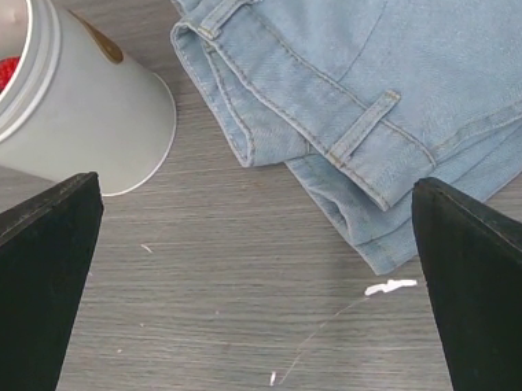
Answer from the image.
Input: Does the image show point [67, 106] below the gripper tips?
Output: no
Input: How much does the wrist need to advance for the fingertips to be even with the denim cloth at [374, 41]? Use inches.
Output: about 7.3 inches
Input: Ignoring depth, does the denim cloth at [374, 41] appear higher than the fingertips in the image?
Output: yes
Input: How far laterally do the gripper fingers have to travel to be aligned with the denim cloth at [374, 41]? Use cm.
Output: 7.6 centimetres to the right
